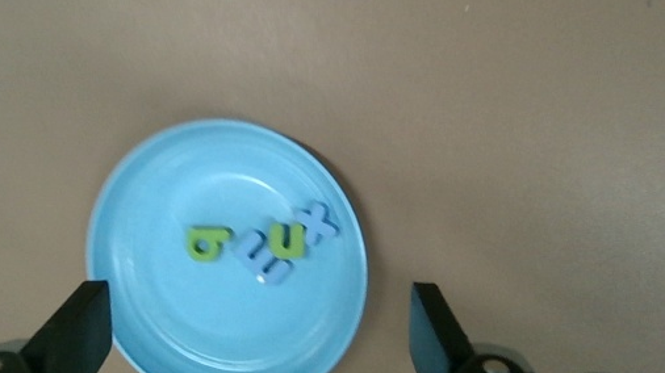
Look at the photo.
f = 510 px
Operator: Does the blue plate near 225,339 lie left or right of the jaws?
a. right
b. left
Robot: b.
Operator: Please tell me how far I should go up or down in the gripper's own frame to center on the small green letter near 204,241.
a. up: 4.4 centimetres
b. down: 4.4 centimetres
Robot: b.
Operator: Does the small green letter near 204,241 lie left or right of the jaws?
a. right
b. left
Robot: b.
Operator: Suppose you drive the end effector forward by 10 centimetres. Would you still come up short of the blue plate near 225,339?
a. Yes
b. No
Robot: a.
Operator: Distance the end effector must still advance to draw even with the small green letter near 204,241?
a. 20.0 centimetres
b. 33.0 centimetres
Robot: a.
